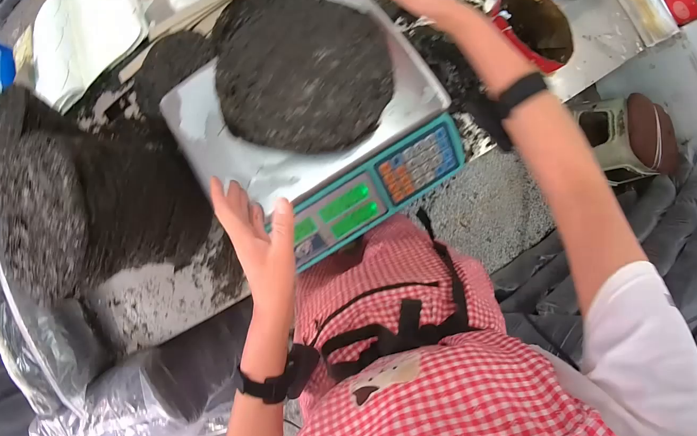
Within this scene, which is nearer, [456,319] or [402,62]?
[456,319]

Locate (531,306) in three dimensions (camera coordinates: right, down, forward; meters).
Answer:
(0.626, 0.294, 0.962)

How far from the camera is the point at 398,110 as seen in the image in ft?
1.292

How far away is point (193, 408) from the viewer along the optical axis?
1.910 feet

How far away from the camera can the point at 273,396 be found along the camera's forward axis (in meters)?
0.305

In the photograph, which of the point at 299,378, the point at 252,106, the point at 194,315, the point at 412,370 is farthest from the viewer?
the point at 194,315

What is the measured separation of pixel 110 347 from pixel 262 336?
2.165 feet

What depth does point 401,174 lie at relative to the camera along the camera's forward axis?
1.440 ft

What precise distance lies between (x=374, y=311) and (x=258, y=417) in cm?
18.0

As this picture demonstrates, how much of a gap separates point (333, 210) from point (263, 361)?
0.711 ft

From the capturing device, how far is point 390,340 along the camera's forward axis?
1.061 feet

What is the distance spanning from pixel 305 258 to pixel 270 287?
0.165 m

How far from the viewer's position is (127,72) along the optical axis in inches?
23.20

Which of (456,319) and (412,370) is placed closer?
(412,370)

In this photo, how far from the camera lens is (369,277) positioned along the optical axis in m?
0.460

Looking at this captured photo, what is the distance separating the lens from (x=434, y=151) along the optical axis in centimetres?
43.6

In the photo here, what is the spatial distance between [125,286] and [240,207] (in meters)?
0.507

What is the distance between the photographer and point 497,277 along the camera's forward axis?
1.296 metres

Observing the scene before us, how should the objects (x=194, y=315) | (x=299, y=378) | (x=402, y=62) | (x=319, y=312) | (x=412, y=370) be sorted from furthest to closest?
(x=194, y=315)
(x=319, y=312)
(x=402, y=62)
(x=299, y=378)
(x=412, y=370)

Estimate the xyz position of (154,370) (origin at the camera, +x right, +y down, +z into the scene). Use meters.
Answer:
(-0.426, 0.339, 0.578)

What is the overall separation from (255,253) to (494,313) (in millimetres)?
310

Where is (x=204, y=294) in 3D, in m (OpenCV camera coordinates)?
(-0.303, 0.163, 0.634)

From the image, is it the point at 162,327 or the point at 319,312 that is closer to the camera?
the point at 319,312
